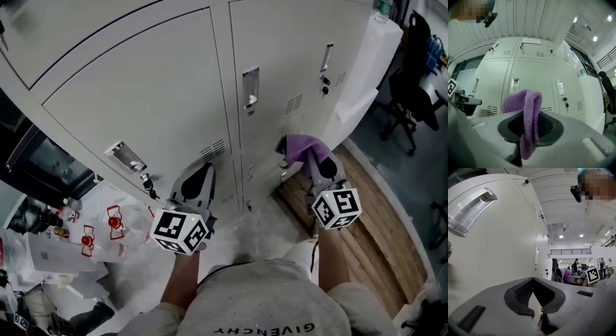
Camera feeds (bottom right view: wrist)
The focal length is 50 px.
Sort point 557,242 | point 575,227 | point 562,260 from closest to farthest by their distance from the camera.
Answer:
1. point 575,227
2. point 562,260
3. point 557,242

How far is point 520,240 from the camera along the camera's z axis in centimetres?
15.0

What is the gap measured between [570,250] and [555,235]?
2.656m

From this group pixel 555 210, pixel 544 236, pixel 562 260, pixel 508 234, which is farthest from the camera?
pixel 562 260

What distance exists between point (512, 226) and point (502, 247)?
0.204 feet

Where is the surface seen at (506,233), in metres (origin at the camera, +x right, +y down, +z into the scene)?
(-0.058, -0.042, 0.099)

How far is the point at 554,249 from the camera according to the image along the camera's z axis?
19.952ft

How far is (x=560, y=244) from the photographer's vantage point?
19.524ft

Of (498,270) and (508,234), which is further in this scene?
(508,234)

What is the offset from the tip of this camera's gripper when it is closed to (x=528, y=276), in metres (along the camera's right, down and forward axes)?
(-0.023, 0.043, 0.075)

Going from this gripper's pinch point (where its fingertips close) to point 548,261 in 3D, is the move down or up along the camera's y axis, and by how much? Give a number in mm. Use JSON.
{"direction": "down", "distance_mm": 100}

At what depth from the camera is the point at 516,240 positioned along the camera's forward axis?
133 mm

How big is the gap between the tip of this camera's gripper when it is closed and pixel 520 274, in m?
0.056

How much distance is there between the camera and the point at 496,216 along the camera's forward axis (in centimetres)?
7.4

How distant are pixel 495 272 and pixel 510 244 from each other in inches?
2.69

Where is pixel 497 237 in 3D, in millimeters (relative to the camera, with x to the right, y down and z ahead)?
(-66, -29, 82)

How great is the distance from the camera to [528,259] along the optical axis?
189mm

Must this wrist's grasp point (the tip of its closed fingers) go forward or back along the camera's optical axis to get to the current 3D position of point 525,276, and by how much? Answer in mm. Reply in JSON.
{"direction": "forward", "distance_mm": 56}

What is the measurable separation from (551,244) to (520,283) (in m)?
7.090

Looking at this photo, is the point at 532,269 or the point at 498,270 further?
the point at 532,269

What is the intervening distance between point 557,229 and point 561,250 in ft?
8.708

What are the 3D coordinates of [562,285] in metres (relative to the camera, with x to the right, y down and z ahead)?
(0.048, 0.054, 0.062)

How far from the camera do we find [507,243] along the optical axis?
0.104m

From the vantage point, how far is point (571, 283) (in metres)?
0.186

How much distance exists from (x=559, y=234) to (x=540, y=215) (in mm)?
5628

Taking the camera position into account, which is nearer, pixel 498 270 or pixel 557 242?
pixel 498 270

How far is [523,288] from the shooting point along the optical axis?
70mm
